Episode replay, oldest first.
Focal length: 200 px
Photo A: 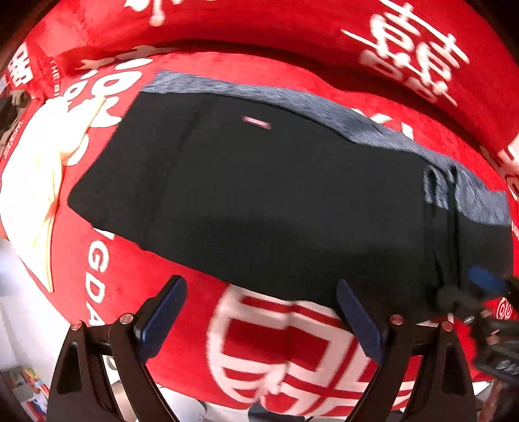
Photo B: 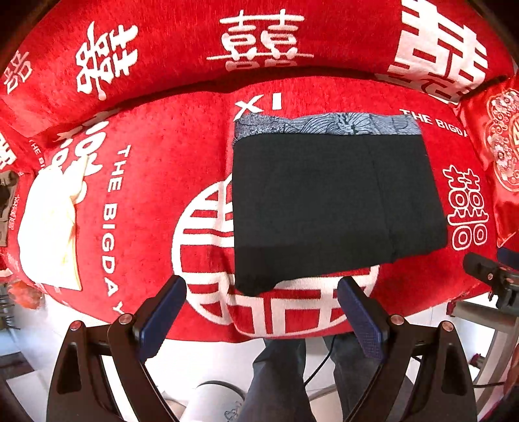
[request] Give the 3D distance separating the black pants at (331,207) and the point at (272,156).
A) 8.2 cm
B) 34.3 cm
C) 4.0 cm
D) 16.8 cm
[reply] A) 8.2 cm
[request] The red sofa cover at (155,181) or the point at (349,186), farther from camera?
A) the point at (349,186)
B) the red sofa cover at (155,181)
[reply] B) the red sofa cover at (155,181)
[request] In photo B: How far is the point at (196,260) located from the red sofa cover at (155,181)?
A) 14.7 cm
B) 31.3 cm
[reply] A) 14.7 cm
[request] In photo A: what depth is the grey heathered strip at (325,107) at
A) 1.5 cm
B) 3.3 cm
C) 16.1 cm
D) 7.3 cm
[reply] C) 16.1 cm
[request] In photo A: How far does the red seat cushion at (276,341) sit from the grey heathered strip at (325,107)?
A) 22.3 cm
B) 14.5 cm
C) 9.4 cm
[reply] A) 22.3 cm
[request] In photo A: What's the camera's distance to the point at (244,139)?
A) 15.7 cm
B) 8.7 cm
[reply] A) 15.7 cm
